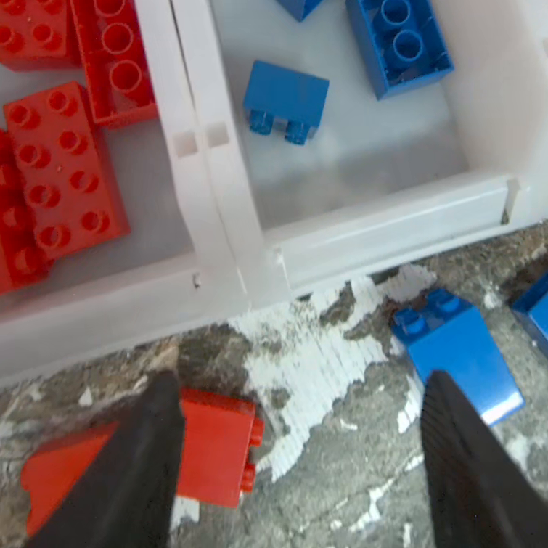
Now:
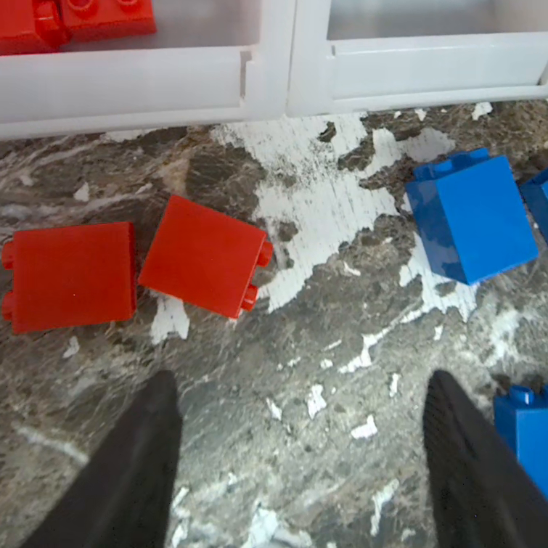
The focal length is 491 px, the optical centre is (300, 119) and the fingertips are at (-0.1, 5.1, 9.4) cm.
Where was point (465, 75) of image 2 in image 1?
[422, 234]
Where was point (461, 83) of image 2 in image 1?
[420, 242]
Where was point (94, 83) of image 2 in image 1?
[66, 332]
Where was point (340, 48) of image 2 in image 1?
[285, 248]
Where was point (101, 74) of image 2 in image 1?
[71, 324]
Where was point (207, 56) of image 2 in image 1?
[163, 285]
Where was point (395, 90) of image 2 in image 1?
[353, 264]
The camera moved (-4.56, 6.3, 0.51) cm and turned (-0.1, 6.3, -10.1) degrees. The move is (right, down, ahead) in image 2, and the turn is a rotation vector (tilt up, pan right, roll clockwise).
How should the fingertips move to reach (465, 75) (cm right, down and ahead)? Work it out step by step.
In image 1: (422, 234)
Lens distortion: small
With the camera's turn undone = (422, 234) rotated by (0.1, -6.3, 10.1) degrees = (345, 246)
Parallax in y = 246 - 75 = 171 px
Pixels from centre = 246 - 119 = 127 px
Depth = (focal length × move down - pixels from centre × move ahead) / parallax = (491 × 6.3 - 127 × 0.51) / 171 = (3093.3 - 64.77) / 171 = 3028.53 / 171 = 17.7 cm
Right of the camera = (x - centre x) × depth / focal length = (465 - 300) × 17.7 / 491 = 5.9 cm
Down from the camera = (y - centre y) × depth / focal length = (75 - 119) × 17.7 / 491 = -1.6 cm
Offset = (right, down, depth) - fingertips = (5.9, -1.6, 17.7) - (-0.1, 5.1, 9.4) = (6.0, -6.7, 8.3) cm
If I closed now, would that point be between the fingertips? no
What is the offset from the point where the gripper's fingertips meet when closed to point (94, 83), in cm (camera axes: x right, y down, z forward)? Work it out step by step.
In image 1: (66, 332)
Lens distortion: small, but non-square pixels can throw off triangulation
Depth ≈ 15.6 cm
Right of the camera = (x - centre x) × depth / focal length = (94 - 300) × 15.6 / 491 = -6.5 cm
Down from the camera = (y - centre y) × depth / focal length = (83 - 119) × 15.6 / 491 = -1.1 cm
Offset = (right, down, depth) - fingertips = (-6.5, -1.1, 15.6) - (-0.1, 5.1, 9.4) = (-6.4, -6.2, 6.2) cm
If I closed now, would that point be between the fingertips? no
